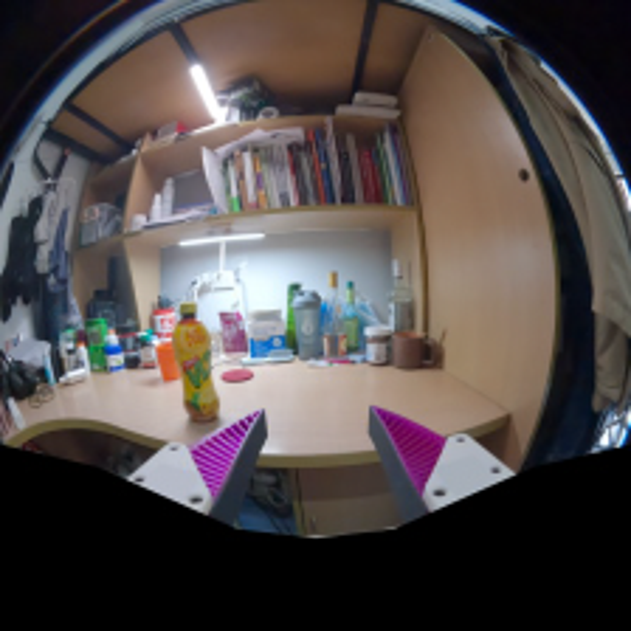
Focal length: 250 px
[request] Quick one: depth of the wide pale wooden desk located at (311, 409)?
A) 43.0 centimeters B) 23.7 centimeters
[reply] A
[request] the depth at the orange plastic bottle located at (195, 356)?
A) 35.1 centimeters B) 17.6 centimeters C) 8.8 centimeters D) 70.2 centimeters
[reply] A
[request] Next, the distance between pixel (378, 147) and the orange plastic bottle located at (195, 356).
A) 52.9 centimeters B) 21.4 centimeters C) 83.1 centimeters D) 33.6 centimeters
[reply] C
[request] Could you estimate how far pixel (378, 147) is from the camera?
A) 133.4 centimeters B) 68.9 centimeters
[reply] B
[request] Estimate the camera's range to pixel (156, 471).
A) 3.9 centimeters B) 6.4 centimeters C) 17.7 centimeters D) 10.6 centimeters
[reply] B
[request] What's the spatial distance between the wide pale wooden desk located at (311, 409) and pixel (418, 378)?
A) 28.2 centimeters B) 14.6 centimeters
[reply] A
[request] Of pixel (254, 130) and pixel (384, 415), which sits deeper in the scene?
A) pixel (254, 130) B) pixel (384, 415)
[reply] A
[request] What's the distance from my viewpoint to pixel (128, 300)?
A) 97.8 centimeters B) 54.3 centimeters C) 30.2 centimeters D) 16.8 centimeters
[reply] A
